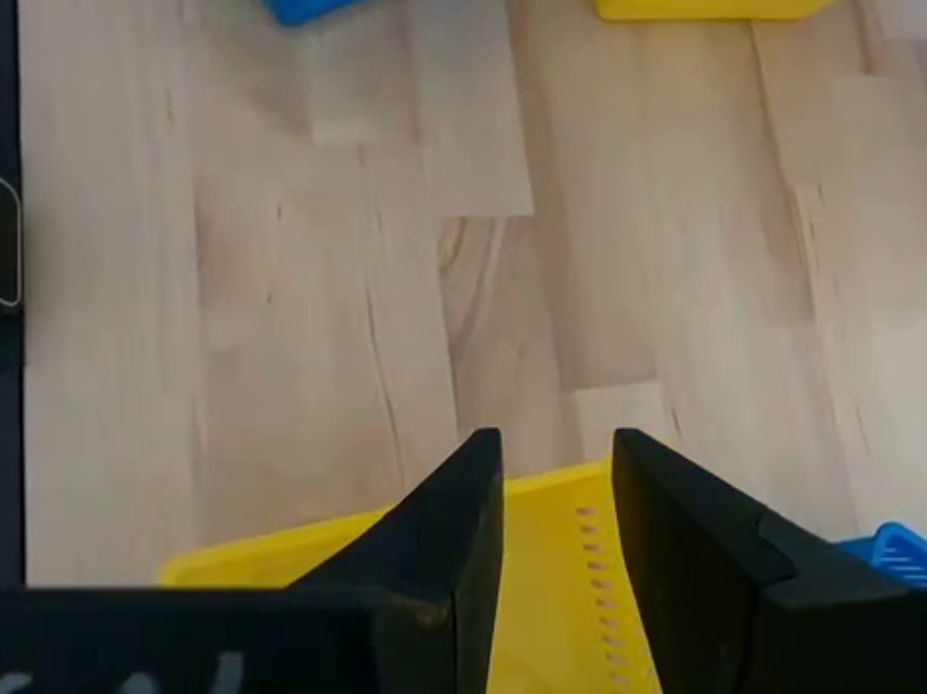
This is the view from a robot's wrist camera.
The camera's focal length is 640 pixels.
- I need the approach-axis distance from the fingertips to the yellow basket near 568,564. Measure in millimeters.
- 111 mm
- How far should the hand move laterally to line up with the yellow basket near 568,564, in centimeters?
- Right 1.4 cm
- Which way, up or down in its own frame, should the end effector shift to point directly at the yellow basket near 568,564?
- Down
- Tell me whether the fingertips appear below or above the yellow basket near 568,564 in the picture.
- Above
